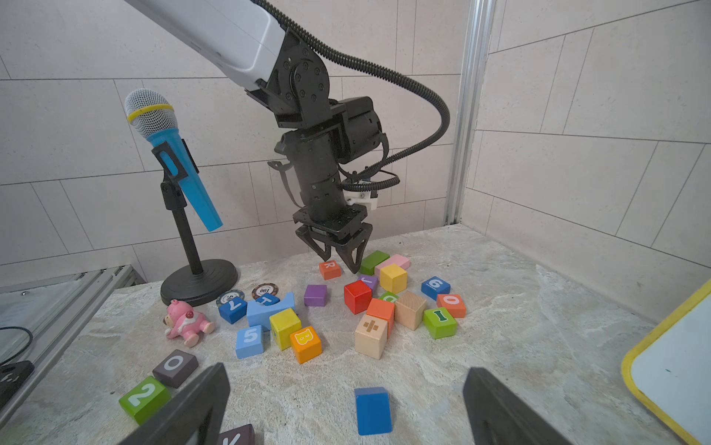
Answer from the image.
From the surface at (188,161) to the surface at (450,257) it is eighteen inches.
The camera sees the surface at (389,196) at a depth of twenty-four inches.
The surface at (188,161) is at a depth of fourteen inches.
